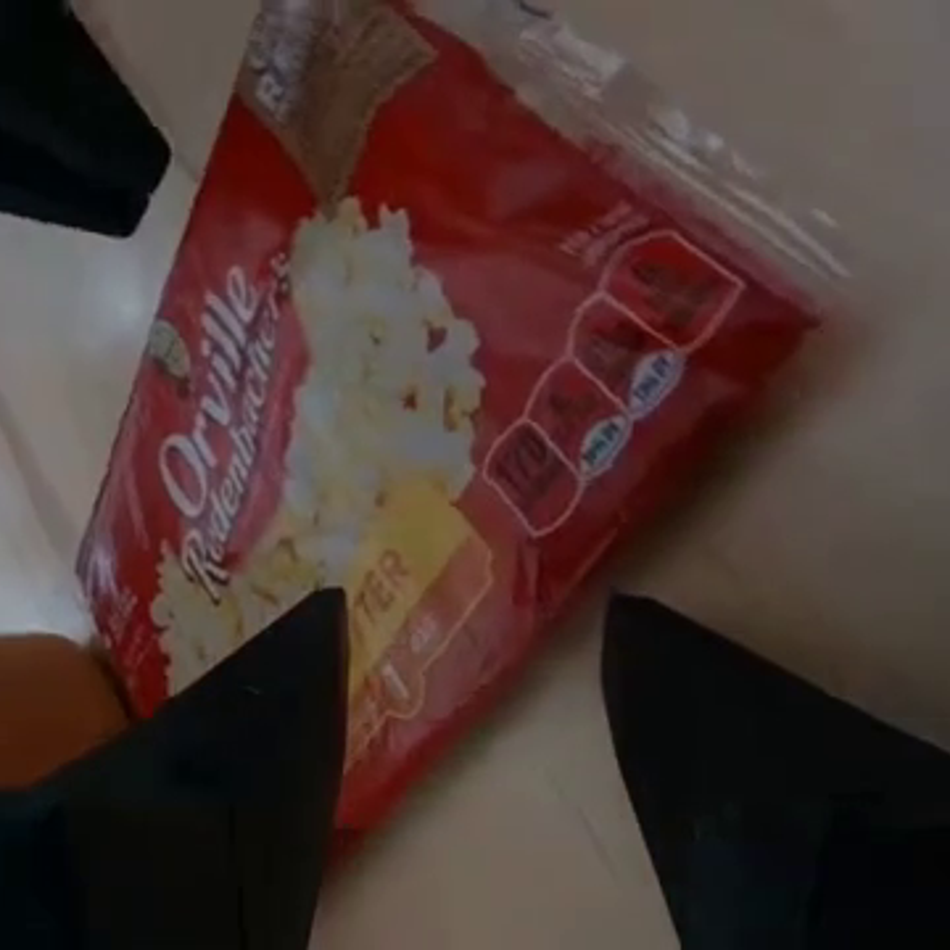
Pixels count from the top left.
- What move in the gripper's own frame would carry the fingertips to the bag located at (407,452)? (Unit: cm) Leave out the unit. Positive means right and up and forward.
= (-1.1, 1.8, 1.8)
